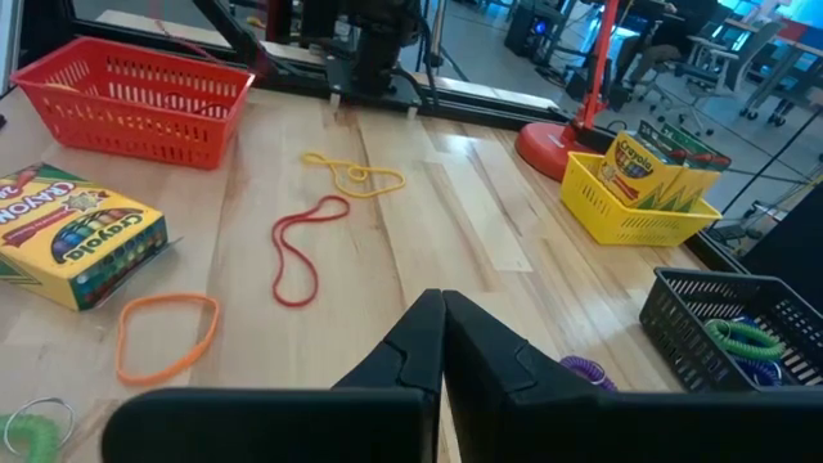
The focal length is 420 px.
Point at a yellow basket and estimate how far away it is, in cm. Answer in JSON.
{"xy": [619, 224], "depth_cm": 42.9}
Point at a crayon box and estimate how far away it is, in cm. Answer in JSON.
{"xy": [81, 233], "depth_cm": 24.8}
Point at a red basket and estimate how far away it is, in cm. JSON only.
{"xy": [107, 104], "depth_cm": 31.9}
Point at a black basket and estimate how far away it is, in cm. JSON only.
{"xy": [696, 296], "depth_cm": 37.1}
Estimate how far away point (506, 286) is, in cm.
36.1
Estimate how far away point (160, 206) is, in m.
0.32
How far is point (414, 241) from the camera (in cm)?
37.4
